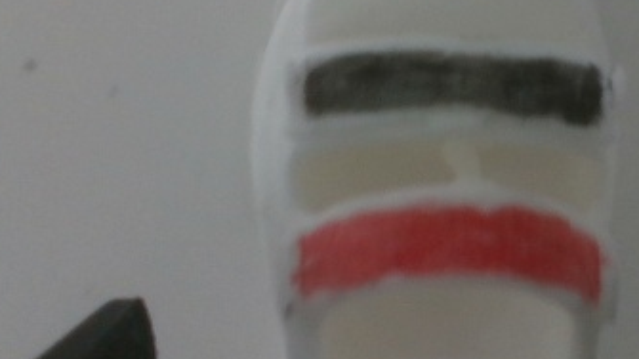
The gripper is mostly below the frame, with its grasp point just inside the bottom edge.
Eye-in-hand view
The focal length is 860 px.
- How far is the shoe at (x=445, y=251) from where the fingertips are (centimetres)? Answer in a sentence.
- Measured at the fingertips, my distance to the shoe at (x=445, y=251) is 2.2 centimetres.
